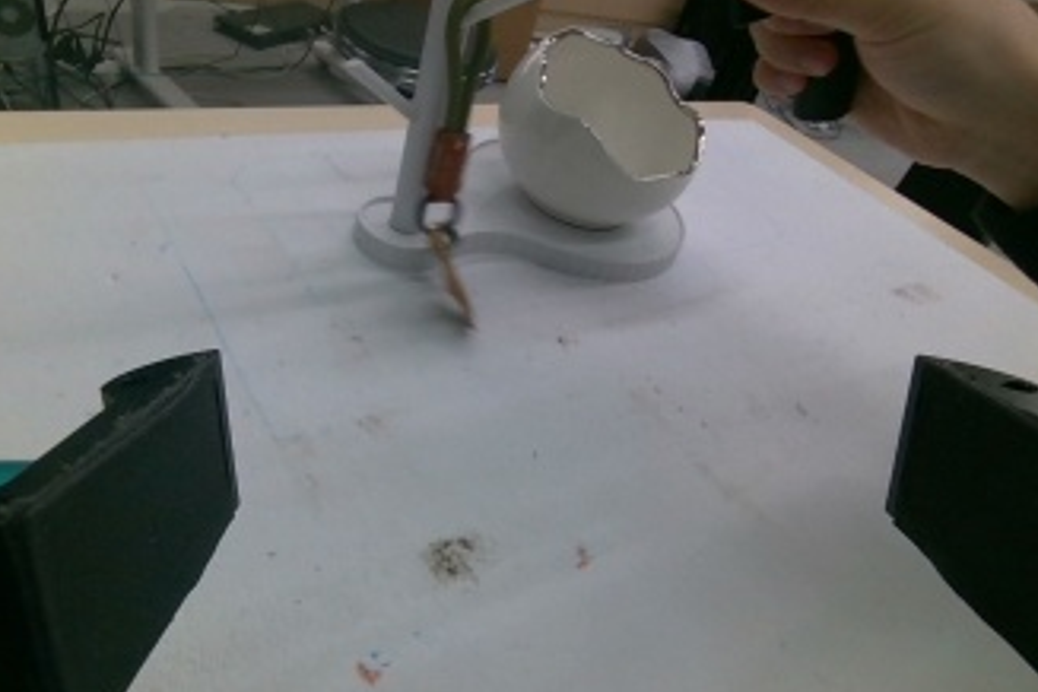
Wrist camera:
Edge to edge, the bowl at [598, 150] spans 12.8 centimeters.
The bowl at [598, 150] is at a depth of 40.4 centimeters.
